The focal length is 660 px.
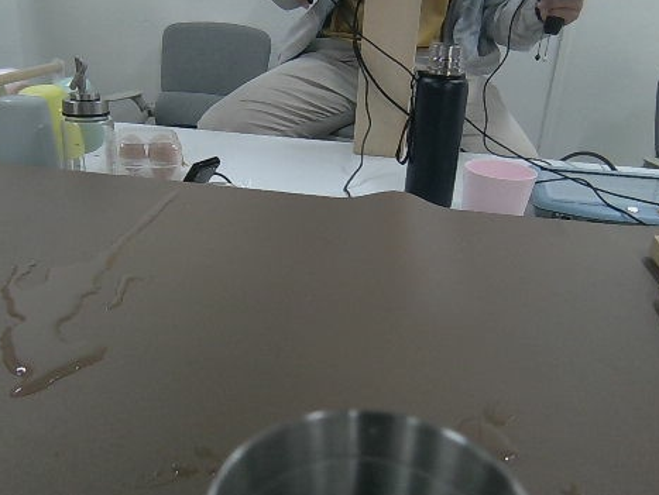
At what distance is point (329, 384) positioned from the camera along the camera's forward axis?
0.352 meters

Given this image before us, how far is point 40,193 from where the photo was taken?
2.013 feet

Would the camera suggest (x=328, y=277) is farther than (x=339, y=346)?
Yes

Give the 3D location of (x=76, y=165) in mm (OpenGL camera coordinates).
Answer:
(-286, 93, -735)

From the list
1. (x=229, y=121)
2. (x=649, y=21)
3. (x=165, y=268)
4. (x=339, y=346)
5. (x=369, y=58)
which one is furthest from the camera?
(x=649, y=21)

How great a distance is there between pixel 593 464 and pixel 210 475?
176mm

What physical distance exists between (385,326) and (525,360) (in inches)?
3.36

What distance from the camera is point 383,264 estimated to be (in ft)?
1.665

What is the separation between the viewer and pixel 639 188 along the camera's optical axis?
3.357ft

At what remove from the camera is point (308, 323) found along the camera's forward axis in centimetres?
41.2

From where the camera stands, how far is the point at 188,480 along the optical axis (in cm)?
27.7

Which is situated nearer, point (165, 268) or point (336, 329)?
point (336, 329)

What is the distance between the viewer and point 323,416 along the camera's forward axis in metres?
0.213

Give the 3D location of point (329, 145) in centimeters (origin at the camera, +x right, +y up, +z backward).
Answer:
(-0.1, 19.8, -130.0)

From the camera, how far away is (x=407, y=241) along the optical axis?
0.555 m

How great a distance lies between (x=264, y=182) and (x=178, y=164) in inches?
5.41

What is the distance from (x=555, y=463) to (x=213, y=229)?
343 mm

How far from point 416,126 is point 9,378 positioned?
705mm

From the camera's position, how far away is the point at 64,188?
24.85 inches

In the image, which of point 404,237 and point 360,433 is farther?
point 404,237

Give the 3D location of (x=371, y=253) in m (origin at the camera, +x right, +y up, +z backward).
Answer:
(0.034, -0.005, -0.527)

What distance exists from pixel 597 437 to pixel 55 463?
0.257 meters

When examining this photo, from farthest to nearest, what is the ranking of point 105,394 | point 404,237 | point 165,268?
point 404,237
point 165,268
point 105,394
